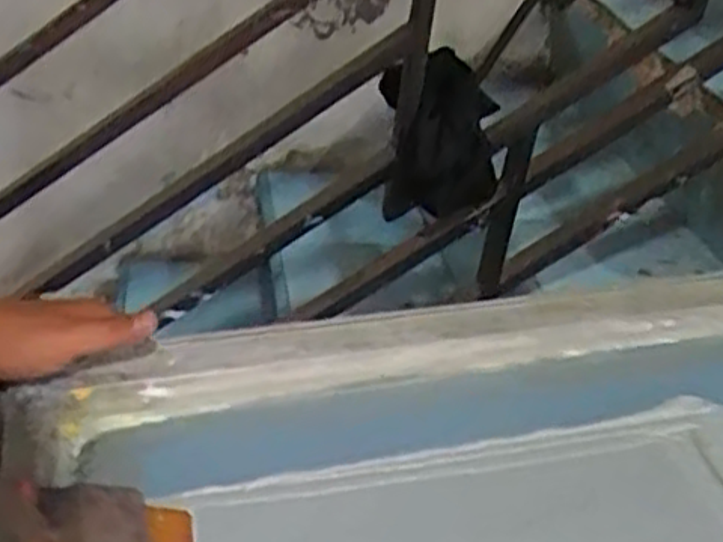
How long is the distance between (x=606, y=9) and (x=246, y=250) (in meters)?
0.813

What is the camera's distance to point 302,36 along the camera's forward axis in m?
1.710

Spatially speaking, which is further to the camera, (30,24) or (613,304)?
(30,24)

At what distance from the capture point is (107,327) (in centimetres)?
54.8

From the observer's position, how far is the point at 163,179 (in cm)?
190.5

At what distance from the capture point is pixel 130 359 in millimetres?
589

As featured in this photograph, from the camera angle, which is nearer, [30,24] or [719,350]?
[719,350]

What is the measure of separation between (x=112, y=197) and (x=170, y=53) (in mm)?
417

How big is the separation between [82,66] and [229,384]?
4.088 ft

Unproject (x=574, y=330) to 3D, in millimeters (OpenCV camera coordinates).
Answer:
(143, 40, 628)

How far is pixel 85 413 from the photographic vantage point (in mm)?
565

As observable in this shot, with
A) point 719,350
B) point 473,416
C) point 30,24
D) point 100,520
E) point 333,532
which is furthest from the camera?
point 30,24

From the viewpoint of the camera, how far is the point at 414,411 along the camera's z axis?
58.6cm

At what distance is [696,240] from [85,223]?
1279mm

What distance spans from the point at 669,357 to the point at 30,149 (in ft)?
4.434

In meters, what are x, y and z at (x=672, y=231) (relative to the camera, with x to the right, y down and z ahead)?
(0.442, -0.057, 1.327)

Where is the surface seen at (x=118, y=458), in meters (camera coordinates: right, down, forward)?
(-0.140, 0.108, 0.549)

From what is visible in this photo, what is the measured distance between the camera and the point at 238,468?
551 millimetres

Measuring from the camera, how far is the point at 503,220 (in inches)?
40.48

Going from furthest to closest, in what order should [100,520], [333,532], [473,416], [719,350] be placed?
1. [719,350]
2. [473,416]
3. [333,532]
4. [100,520]

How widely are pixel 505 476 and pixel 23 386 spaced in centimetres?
28.7

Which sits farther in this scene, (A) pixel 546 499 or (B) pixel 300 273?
(B) pixel 300 273

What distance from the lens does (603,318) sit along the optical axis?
64.0cm
